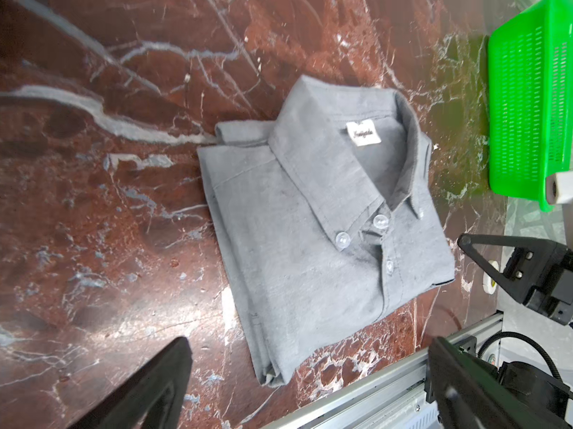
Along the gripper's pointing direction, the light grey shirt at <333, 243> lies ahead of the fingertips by 3.9 inches.
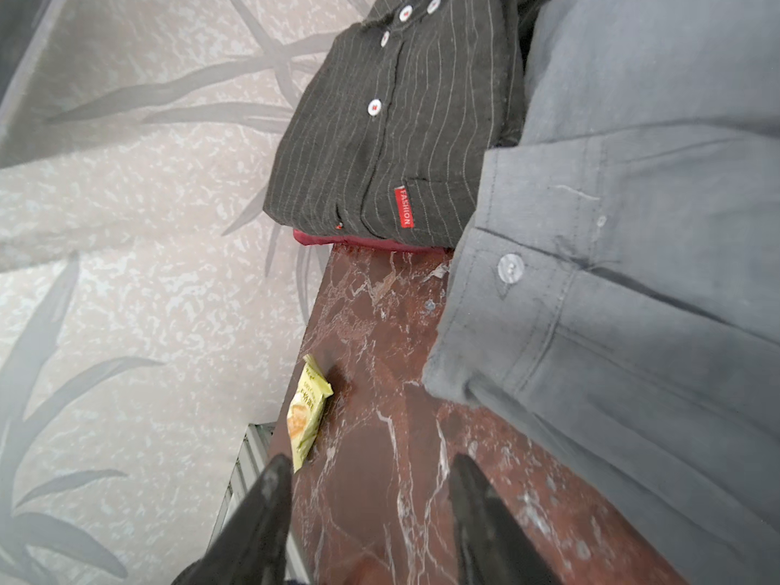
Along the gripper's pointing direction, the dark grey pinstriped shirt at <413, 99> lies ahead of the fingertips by 8.0 inches.
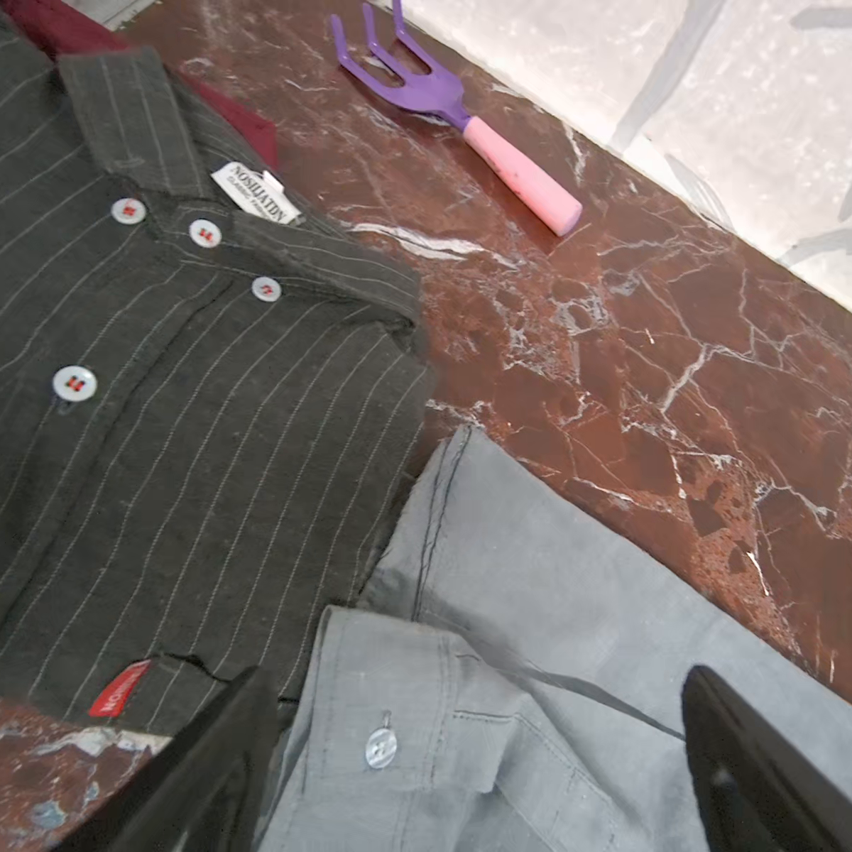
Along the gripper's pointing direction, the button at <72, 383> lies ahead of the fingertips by 3.7 inches.
